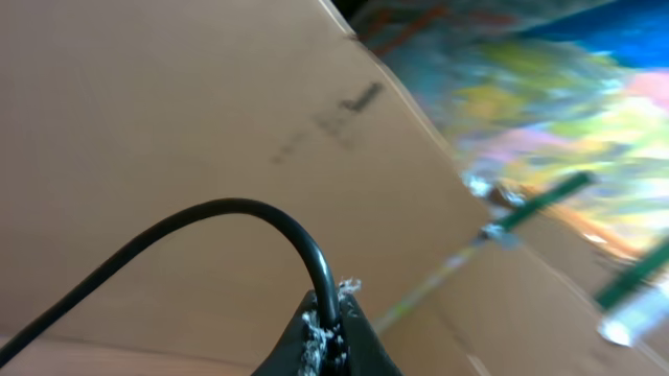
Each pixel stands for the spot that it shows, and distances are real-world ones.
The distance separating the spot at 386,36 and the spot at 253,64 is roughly 1.566 meters.
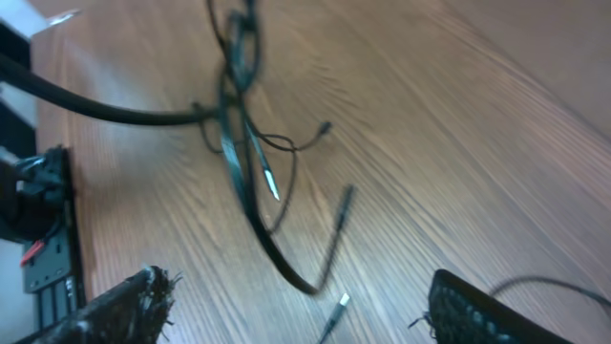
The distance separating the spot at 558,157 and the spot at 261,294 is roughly 0.441 meters.
